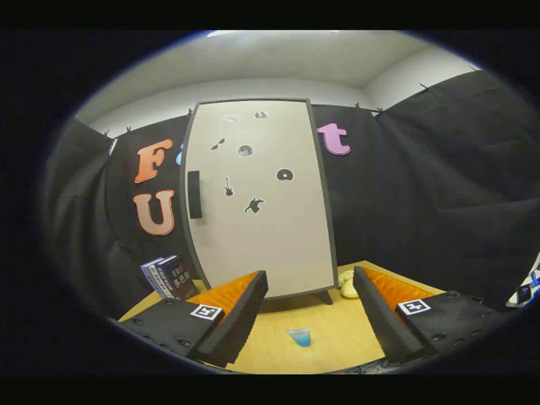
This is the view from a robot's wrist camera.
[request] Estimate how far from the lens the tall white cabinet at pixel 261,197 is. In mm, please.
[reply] 481
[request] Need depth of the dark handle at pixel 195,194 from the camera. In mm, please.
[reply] 449
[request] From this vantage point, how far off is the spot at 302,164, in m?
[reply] 0.497
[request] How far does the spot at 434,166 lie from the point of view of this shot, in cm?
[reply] 74.6
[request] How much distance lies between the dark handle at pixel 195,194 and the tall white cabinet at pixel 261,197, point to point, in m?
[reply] 0.174
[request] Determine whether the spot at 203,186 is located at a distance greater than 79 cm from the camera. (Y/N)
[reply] N
